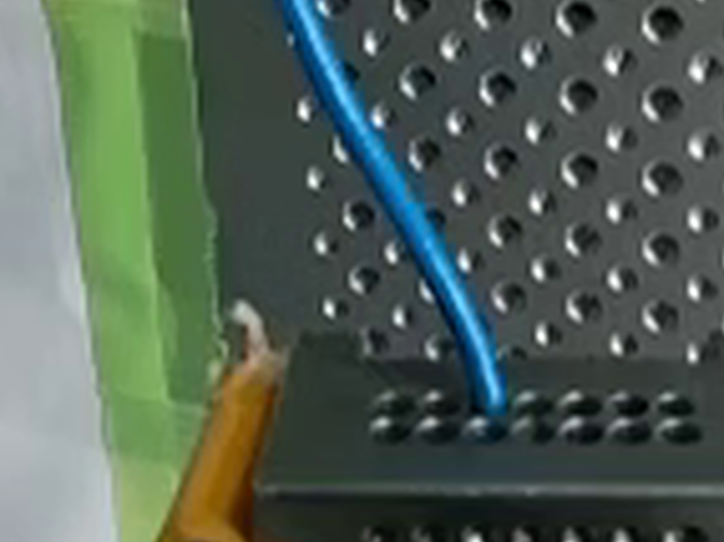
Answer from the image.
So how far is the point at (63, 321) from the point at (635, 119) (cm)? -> 19.2 cm
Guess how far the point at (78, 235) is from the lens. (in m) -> 0.436 m
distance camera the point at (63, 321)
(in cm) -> 45.9 cm
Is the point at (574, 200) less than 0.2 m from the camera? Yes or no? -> No
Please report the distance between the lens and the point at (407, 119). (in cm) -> 37.5 cm
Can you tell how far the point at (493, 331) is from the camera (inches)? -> 15.9 in
